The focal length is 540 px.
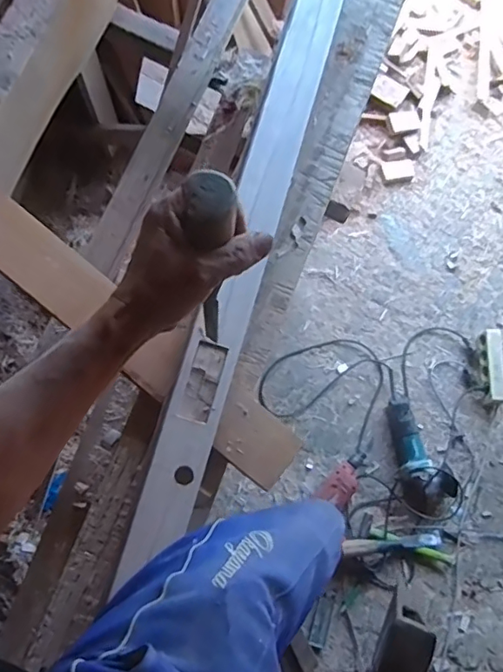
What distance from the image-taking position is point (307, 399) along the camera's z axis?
140.8cm

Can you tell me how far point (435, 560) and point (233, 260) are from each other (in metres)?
1.186

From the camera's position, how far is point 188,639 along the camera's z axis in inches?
18.20

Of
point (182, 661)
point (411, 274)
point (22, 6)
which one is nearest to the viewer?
point (182, 661)

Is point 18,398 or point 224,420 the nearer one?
point 18,398

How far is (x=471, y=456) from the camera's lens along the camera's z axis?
1.380m

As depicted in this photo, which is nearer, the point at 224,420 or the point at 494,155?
the point at 224,420

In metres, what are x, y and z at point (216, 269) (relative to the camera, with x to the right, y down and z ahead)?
(-0.026, -0.045, 0.397)

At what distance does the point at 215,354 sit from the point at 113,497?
0.215m

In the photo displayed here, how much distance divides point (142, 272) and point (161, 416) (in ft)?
0.877

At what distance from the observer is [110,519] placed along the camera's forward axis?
24.70 inches

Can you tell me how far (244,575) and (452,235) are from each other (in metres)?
1.327

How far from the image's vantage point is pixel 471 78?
5.734 feet

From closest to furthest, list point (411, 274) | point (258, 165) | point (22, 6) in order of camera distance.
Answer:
point (258, 165)
point (22, 6)
point (411, 274)

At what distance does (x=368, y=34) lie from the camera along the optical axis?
34.43 inches

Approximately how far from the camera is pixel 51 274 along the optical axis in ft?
2.216

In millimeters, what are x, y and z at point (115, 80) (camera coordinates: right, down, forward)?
(-322, -584, 1332)

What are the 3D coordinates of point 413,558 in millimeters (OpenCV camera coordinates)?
(407, 564, 1303)

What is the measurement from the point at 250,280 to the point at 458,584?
104.3 centimetres

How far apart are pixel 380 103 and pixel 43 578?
154.2 cm

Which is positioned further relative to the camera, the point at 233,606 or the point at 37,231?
the point at 37,231

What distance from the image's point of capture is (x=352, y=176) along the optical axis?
1599 mm

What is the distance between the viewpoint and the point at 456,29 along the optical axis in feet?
5.884
